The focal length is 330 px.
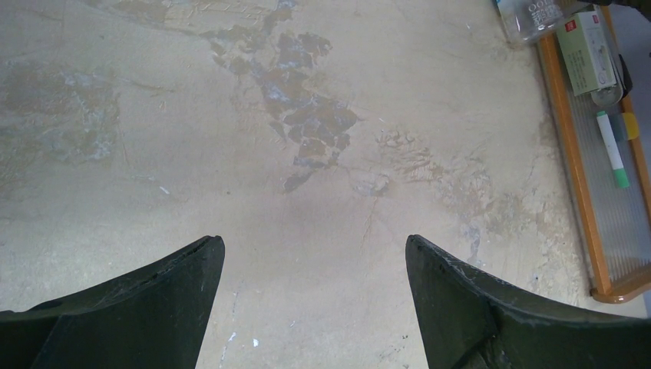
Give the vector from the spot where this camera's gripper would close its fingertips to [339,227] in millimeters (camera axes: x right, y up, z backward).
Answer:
(17, -17, -193)

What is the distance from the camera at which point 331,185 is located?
34.3 cm

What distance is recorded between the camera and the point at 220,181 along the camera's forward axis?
300mm

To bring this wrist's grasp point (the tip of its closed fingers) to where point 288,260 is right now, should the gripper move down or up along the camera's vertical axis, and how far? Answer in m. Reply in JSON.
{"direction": "down", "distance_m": 0.046}

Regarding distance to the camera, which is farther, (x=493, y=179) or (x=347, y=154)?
(x=493, y=179)

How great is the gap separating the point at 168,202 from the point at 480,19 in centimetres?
46.5

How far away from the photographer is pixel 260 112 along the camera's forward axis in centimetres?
32.2

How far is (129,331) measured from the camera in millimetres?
79

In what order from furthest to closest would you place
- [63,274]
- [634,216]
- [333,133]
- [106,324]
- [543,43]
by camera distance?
[634,216] > [543,43] > [333,133] > [63,274] > [106,324]

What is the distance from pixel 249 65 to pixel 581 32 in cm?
46.6

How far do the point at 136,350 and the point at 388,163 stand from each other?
1.051ft

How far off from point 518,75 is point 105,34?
0.508 m

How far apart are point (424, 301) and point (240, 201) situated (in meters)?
0.221

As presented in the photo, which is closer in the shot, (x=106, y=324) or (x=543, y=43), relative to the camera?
(x=106, y=324)

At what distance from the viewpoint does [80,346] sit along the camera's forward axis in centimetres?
6.3

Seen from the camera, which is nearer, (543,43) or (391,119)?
(391,119)

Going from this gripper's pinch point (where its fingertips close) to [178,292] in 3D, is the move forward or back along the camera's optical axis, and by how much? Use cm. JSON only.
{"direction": "back", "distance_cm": 4.5}

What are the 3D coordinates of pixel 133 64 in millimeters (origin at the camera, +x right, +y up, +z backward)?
(-170, 107, -283)

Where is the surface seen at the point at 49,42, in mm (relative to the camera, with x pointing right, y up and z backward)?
(-224, 116, -261)

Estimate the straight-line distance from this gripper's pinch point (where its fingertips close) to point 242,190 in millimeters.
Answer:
176

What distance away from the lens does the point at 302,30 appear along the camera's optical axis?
350mm

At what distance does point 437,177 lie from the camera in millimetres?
398

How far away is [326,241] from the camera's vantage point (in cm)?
33.4

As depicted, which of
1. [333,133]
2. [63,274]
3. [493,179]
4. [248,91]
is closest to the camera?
[63,274]

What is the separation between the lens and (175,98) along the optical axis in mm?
293

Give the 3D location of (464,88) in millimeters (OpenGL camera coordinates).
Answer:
(176, 130, -432)

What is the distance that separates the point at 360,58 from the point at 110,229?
0.979 feet
